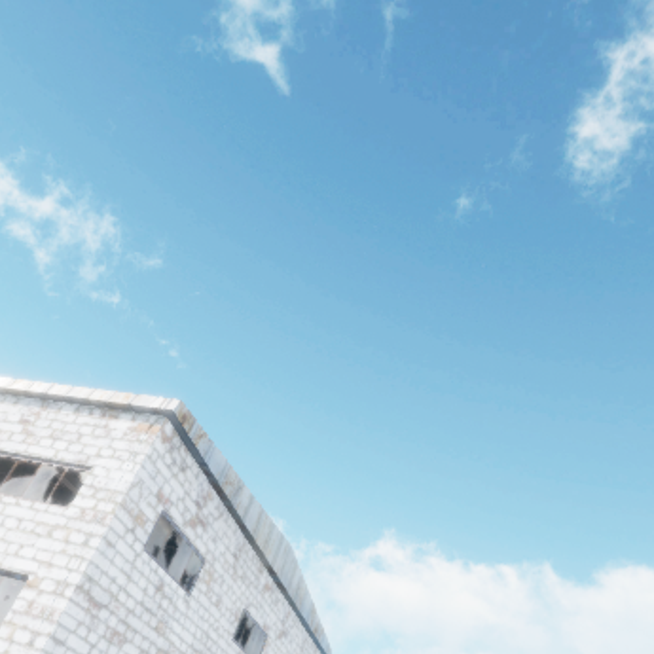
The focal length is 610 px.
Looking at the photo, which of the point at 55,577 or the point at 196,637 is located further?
the point at 196,637

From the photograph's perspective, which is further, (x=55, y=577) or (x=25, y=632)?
(x=55, y=577)

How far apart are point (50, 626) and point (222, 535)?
6.34m

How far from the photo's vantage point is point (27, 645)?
1013cm

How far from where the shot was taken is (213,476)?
15.1 meters

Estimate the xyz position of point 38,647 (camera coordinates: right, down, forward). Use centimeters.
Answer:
(-520, 583, 1006)

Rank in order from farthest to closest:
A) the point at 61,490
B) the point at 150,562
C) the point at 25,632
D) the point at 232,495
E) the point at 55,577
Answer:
the point at 61,490
the point at 232,495
the point at 150,562
the point at 55,577
the point at 25,632

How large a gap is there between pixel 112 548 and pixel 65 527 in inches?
41.2

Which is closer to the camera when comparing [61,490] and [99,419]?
[99,419]

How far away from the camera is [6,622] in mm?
10524

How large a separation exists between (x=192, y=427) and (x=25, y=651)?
5.66 meters

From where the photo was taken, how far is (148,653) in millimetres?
13092

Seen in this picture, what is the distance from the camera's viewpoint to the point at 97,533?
38.0 ft

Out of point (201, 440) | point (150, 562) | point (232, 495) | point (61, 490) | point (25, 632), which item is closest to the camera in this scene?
point (25, 632)

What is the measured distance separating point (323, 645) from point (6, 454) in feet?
57.2

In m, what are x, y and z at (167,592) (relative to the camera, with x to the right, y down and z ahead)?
(-3.87, 6.52, 13.76)

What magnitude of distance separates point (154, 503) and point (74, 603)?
282cm

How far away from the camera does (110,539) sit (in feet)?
38.6

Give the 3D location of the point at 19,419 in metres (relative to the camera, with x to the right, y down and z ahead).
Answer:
(-7.42, 2.39, 14.30)

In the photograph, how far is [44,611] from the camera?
34.6ft

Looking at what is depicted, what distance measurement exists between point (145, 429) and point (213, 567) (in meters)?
5.09

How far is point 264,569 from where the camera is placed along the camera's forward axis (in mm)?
19154

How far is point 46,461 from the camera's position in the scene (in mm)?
13322
